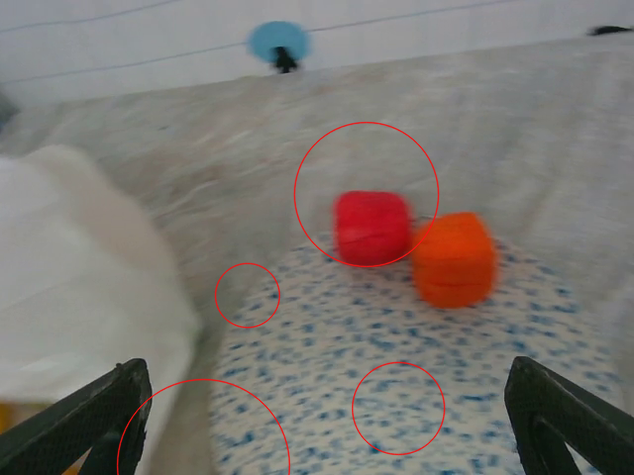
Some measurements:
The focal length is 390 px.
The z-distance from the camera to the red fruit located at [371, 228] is 267 millimeters.
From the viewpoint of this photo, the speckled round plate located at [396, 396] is 249 millimeters away.
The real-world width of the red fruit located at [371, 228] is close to 55 millimeters.
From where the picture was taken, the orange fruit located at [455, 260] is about 235 millimeters away.
